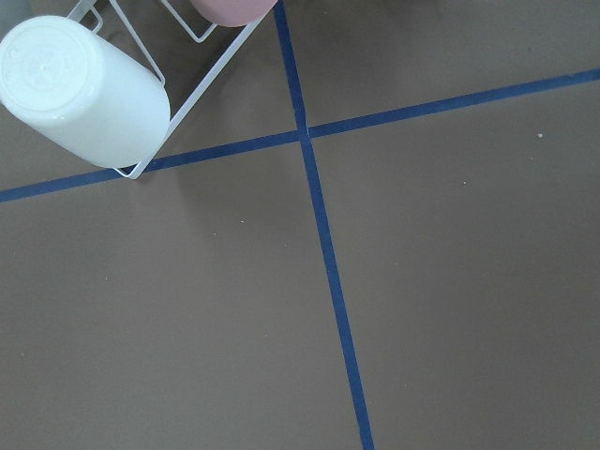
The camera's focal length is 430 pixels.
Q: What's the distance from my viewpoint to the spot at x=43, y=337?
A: 15 inches.
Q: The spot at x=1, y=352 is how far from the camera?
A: 15 inches.
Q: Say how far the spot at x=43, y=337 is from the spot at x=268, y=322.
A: 8 inches.
